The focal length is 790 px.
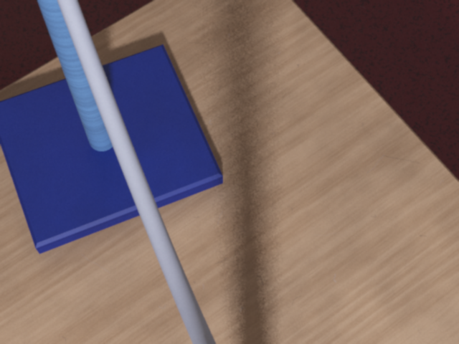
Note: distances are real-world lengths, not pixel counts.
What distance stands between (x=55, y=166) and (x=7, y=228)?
0.047 metres

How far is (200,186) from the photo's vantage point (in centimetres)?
47.4

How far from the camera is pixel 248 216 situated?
1.566ft

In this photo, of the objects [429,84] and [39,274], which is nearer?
[39,274]

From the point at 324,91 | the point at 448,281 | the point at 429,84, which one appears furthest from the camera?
the point at 429,84

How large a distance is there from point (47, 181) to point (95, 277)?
0.064 metres

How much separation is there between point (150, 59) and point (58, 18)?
6.16 inches

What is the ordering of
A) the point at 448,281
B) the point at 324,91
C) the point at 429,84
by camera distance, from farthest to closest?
the point at 429,84, the point at 324,91, the point at 448,281

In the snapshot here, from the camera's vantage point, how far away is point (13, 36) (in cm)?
131.8

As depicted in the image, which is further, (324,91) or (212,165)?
(324,91)

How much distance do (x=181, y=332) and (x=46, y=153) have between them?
136 millimetres

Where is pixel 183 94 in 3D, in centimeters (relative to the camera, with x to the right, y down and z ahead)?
(-2.9, -4.9, 49.4)

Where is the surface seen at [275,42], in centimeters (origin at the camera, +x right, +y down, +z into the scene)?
(3.1, -8.7, 52.7)

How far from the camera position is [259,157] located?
49.3 cm

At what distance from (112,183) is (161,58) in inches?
3.57

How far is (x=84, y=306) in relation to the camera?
17.90 inches

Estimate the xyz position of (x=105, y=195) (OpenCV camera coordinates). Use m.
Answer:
(-0.073, 0.014, 0.466)

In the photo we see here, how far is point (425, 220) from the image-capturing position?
0.477m

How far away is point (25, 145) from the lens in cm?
47.9

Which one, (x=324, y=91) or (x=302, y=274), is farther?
(x=324, y=91)

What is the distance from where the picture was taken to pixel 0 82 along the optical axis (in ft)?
4.208

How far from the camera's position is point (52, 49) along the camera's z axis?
130.9 cm

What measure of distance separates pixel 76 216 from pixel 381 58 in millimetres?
937
